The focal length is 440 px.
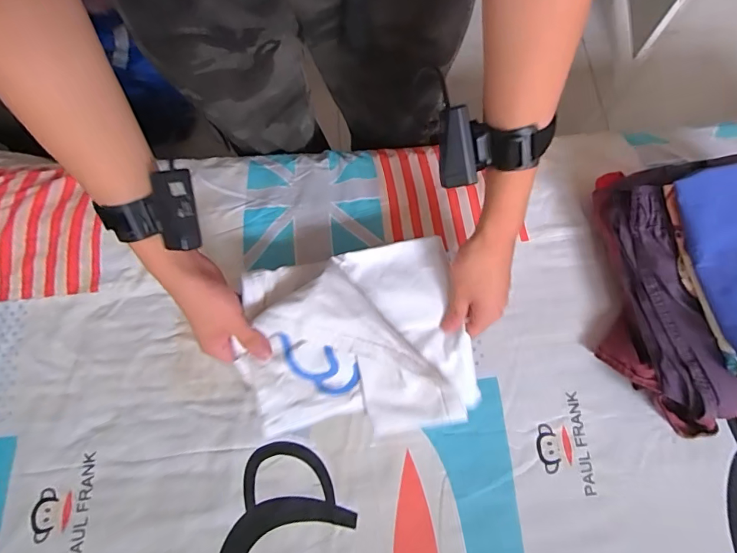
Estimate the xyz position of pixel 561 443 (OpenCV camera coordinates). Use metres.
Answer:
(0.233, 0.201, 0.530)

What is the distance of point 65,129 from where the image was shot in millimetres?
354

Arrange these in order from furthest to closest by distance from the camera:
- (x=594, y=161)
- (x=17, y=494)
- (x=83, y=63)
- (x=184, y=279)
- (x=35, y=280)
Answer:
(x=594, y=161) → (x=35, y=280) → (x=17, y=494) → (x=184, y=279) → (x=83, y=63)

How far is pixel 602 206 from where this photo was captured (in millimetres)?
551

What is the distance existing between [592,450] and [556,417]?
0.05 meters

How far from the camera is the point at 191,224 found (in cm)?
39.3

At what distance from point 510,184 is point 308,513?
0.42 m

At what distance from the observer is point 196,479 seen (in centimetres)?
51.7

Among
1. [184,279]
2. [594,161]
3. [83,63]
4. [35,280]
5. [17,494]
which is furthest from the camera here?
[594,161]

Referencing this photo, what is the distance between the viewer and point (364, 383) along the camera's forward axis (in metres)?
0.51

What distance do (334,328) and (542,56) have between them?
12.39 inches

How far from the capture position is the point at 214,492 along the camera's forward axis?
51.1 centimetres

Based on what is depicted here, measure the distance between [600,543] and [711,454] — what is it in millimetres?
178

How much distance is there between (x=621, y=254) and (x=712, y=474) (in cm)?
28.1

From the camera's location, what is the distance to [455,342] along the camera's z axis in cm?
50.8

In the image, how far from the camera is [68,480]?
50.9 centimetres

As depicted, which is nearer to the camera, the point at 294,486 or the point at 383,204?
the point at 294,486

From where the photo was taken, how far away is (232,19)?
20.01 inches

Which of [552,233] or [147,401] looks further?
[552,233]

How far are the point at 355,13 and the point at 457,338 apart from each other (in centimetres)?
39.2

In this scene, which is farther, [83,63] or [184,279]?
[184,279]

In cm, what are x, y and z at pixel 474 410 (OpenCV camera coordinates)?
(13.1, 16.5, 53.9)

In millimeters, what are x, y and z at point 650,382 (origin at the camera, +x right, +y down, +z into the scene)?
(318, 120, 494)
